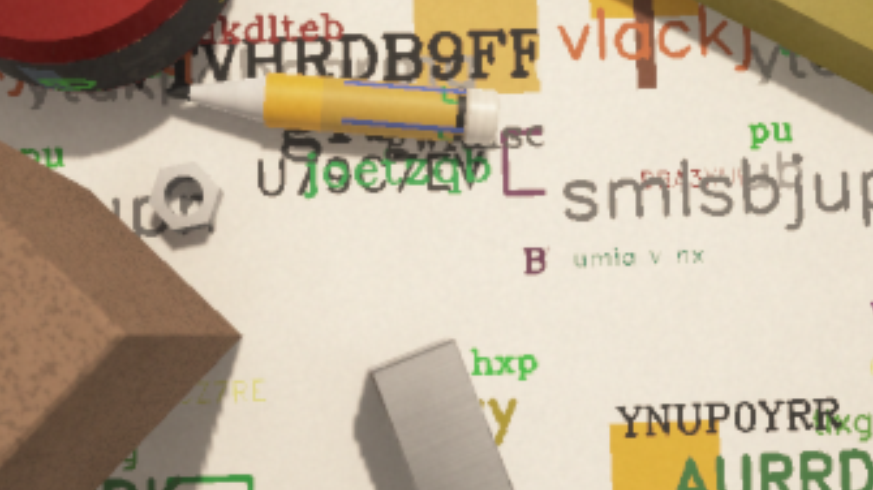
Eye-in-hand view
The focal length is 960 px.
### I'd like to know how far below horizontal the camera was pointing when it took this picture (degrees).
about 83 degrees

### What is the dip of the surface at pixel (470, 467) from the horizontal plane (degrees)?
about 0 degrees

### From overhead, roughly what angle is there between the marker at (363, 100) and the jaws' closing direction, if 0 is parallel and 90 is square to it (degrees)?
about 6 degrees

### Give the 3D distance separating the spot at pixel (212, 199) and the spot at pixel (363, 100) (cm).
about 5 cm

